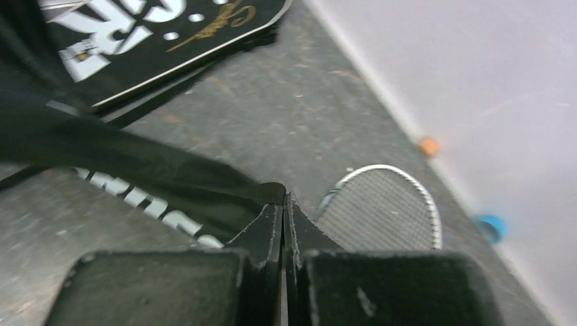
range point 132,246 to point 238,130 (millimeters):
217
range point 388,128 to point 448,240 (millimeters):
212
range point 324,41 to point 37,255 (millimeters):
570
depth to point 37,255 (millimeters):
330
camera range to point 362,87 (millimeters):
567
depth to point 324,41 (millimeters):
598
